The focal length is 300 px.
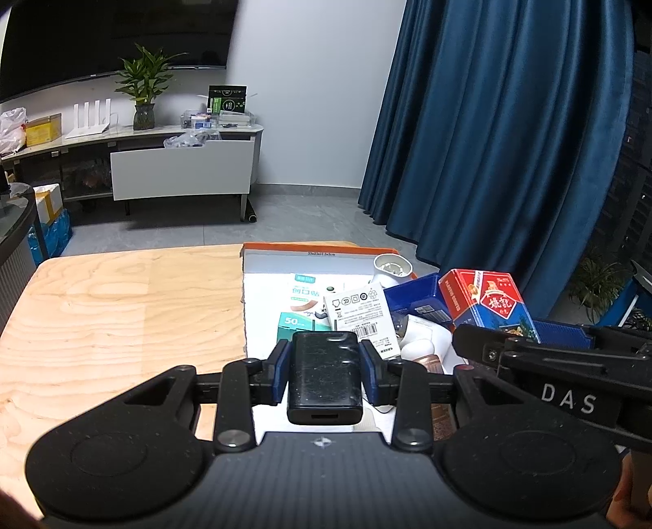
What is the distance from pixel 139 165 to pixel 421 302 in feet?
3.804

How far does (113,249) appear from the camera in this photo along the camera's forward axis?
40.91 inches

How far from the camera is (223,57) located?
3.744ft

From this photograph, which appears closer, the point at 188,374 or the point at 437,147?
the point at 188,374

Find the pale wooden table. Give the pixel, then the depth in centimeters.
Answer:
[102,309], 30.5 centimeters

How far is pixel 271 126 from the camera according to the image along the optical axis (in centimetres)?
151.2

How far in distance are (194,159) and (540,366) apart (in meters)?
1.245

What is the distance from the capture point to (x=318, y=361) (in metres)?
0.139

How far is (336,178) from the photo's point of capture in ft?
6.023

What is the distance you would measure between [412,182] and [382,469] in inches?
59.57

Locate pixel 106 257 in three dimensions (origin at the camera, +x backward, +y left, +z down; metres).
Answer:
(-0.390, 0.344, -0.034)

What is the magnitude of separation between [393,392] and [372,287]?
0.193 meters

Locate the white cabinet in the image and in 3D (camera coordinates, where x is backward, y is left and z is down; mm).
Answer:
(181,173), at (-1069, 572, -422)

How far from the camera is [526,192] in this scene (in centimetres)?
90.9

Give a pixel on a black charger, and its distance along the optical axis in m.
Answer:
(325, 377), 0.132 m

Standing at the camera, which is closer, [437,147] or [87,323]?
[87,323]

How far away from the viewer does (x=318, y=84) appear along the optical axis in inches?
56.05

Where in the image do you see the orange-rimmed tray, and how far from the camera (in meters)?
(310, 247), 0.420 meters

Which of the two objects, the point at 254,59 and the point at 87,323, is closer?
the point at 87,323

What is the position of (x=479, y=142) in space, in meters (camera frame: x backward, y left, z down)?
(-1.041, -0.634, -0.560)

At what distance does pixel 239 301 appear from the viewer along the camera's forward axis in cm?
37.3
